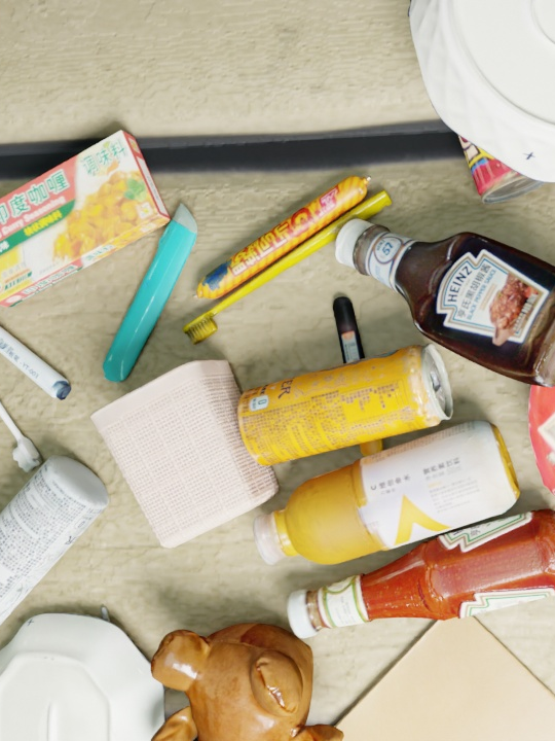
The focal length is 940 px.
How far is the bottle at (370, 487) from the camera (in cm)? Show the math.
Edges: (254, 542), (511, 461)
Physical size across the view ~ 19.2 cm
Size in the image = sqrt((511 - 254)**2 + (542 - 461)**2) = 269 px
Depth = focal length * physical size / size in the image = 940 * 19.2 / 269 = 67.1 cm
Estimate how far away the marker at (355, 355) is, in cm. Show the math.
Edges: (342, 295), (373, 453)
Physical size across the view ~ 12.1 cm
Size in the image = sqrt((373 - 342)**2 + (453 - 295)**2) = 161 px
Depth = focal length * physical size / size in the image = 940 * 12.1 / 161 = 70.6 cm
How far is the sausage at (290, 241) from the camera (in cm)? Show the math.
Edges: (198, 297), (368, 179)
Physical size across the view ~ 15.7 cm
Size in the image = sqrt((368 - 198)**2 + (297 - 179)**2) = 207 px
Depth = focal length * physical size / size in the image = 940 * 15.7 / 207 = 71.3 cm
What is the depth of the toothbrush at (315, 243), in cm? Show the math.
Edges: (188, 337), (389, 194)
Physical size across the view ~ 18.8 cm
Size in the image = sqrt((389 - 188)**2 + (337 - 194)**2) = 247 px
Depth = focal length * physical size / size in the image = 940 * 18.8 / 247 = 71.5 cm
